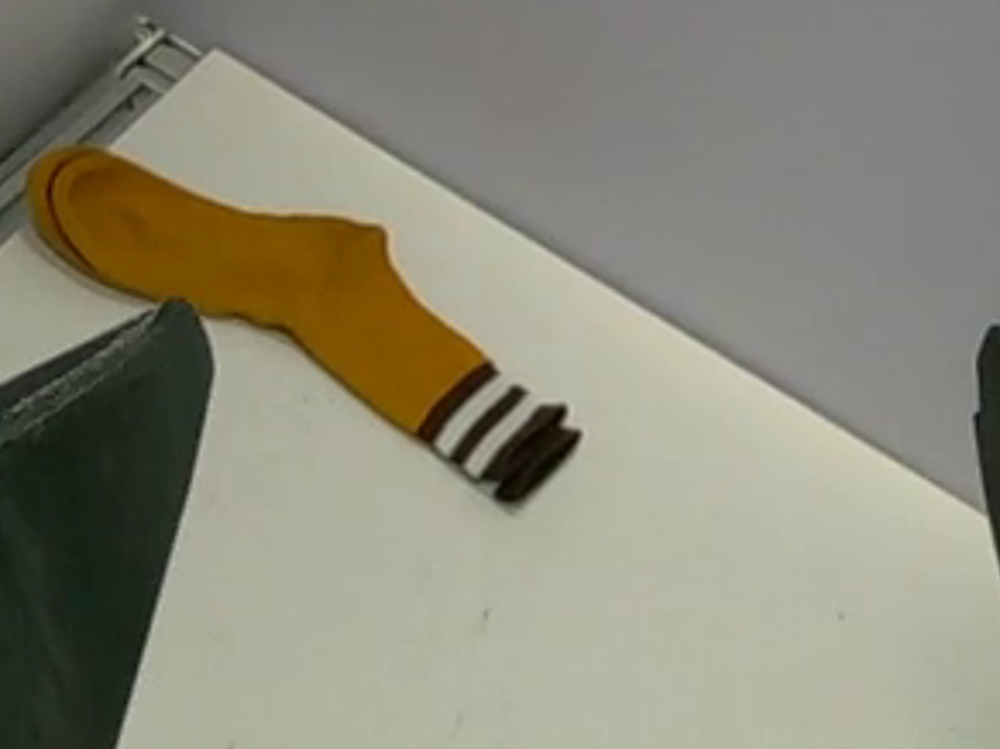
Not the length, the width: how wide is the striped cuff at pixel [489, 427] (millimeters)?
70 millimeters
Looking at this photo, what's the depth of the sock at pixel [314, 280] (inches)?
29.2 inches
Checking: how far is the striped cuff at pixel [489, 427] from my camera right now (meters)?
0.732 meters
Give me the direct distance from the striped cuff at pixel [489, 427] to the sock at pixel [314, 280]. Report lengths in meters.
0.126 meters
